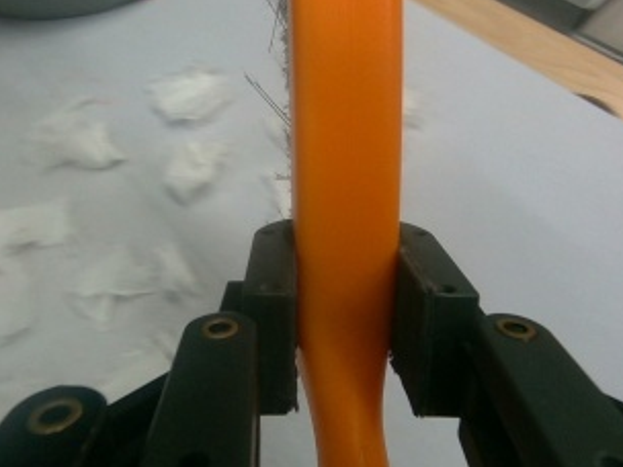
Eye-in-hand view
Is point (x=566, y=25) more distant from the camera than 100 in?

No.

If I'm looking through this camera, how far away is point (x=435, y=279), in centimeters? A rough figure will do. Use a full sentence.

Point (x=435, y=279) sits 8 cm from the camera.

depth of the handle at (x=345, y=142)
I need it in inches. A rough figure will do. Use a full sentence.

From the viewpoint of this photo, the handle at (x=345, y=142) is 3 in away.

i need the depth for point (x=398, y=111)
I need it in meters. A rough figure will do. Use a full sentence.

Measured from the camera, point (x=398, y=111) is 0.09 m away.

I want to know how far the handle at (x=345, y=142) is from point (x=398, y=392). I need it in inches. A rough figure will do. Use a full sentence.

distance from the handle at (x=345, y=142) to point (x=398, y=392) is roughly 7 in

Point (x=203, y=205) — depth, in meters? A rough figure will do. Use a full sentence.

The camera sees point (x=203, y=205) at a depth of 0.27 m.

